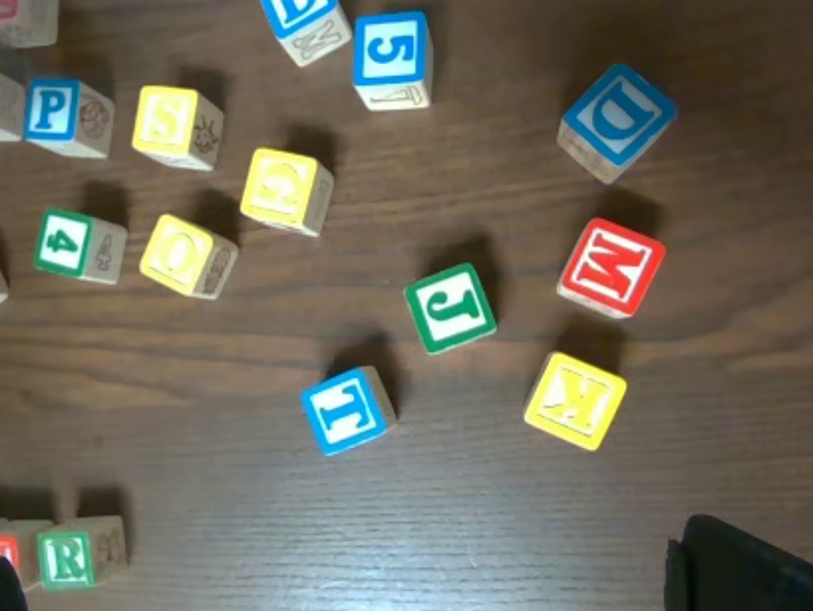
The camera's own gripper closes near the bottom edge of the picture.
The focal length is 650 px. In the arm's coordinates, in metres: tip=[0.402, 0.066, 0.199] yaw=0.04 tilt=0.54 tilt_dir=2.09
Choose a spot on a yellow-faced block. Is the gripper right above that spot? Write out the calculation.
Yellow-faced block: at (579, 391)
Going straight down, the gripper lands at: (449, 452)
Offset right in the image ~ 0.053 m
Offset up in the image ~ 0.028 m
Image right, in the arm's axes = (cos(yaw), sin(yaw)) = (cos(0.04), sin(0.04)) = (0.999, 0.040)
Image up, in the arm's axes = (-sin(yaw), cos(yaw)) = (-0.040, 0.999)
Move = offset right * image right + offset up * image up = 0.053 * (0.999, 0.040) + 0.028 * (-0.040, 0.999) = (0.052, 0.030) m
Goal = tip + move = (0.402, 0.066) + (0.052, 0.030) = (0.454, 0.096) m
Distance to move = sqrt(0.052**2 + 0.030**2) = 0.060 m
Lined up (within 0.02 m)? 0.060 >= 0.02, so no
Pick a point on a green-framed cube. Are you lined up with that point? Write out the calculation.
Green-framed cube: at (450, 309)
Going straight down, the gripper lands at: (449, 452)
Offset right in the image ~ 0.003 m
Offset up in the image ~ 0.061 m
Image right, in the arm's axes = (cos(yaw), sin(yaw)) = (cos(0.04), sin(0.04)) = (0.999, 0.040)
Image up, in the arm's axes = (-sin(yaw), cos(yaw)) = (-0.040, 0.999)
Move = offset right * image right + offset up * image up = 0.003 * (0.999, 0.040) + 0.061 * (-0.040, 0.999) = (0.001, 0.061) m
Goal = tip + move = (0.402, 0.066) + (0.001, 0.061) = (0.403, 0.127) m
Distance to move = sqrt(0.001**2 + 0.061**2) = 0.061 m
Lined up (within 0.02 m)? 0.061 >= 0.02, so no
